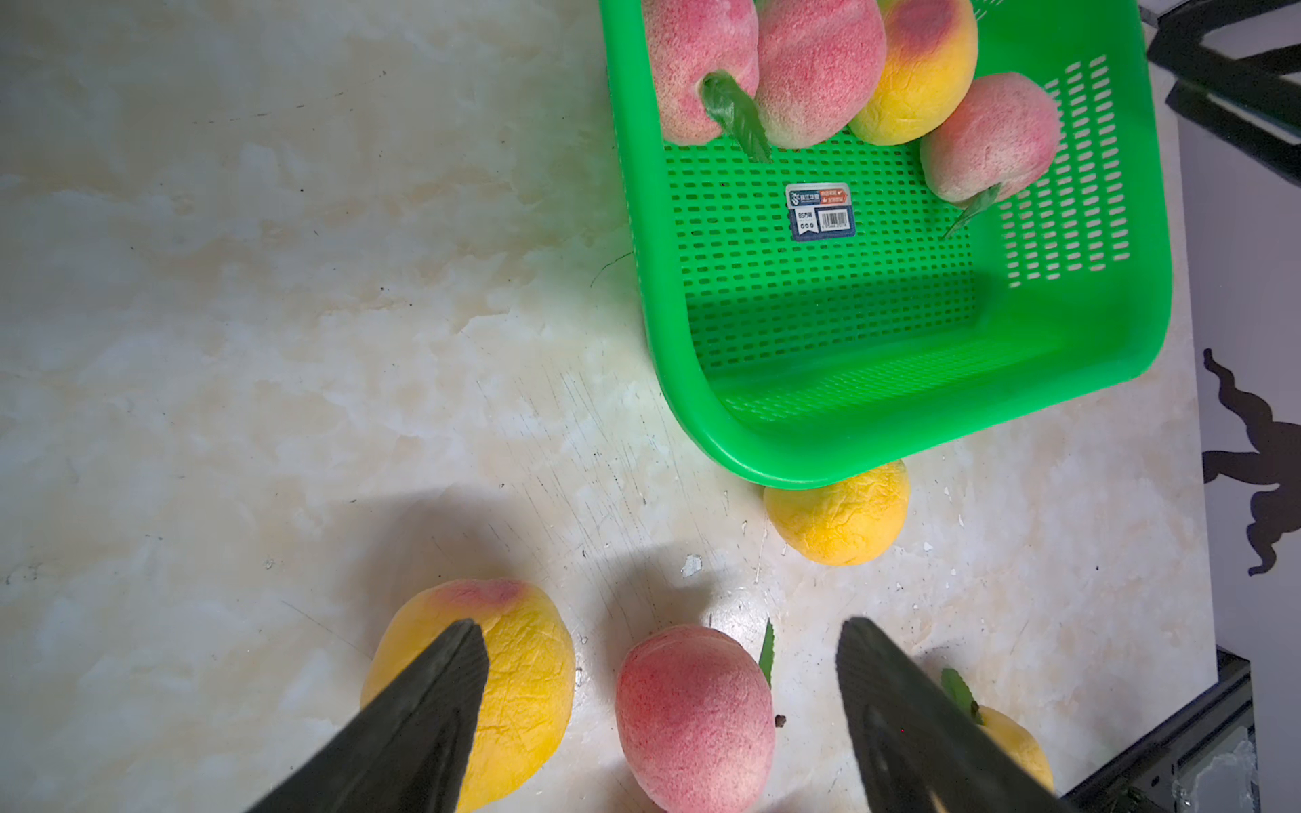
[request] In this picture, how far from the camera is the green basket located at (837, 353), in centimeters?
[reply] about 29.8 cm
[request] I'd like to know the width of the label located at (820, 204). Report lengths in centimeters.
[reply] about 3.5 cm
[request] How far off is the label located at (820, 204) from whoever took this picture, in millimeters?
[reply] about 296 mm
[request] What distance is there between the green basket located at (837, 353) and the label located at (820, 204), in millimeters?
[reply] about 91 mm
